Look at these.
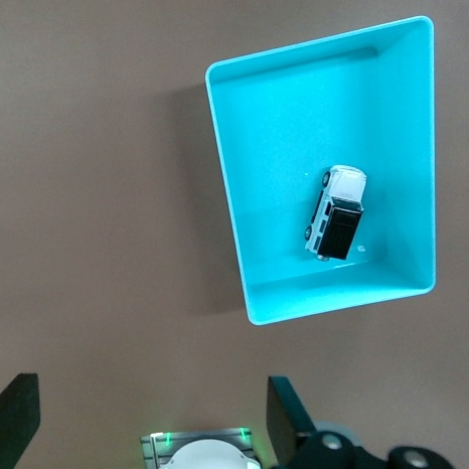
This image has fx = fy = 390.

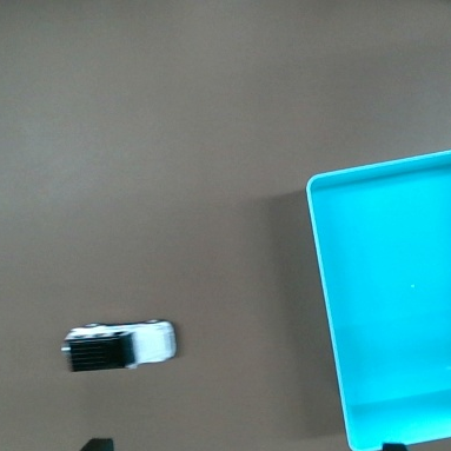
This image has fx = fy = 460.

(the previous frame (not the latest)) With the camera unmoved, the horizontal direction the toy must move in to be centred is left.
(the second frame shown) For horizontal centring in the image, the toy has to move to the right.
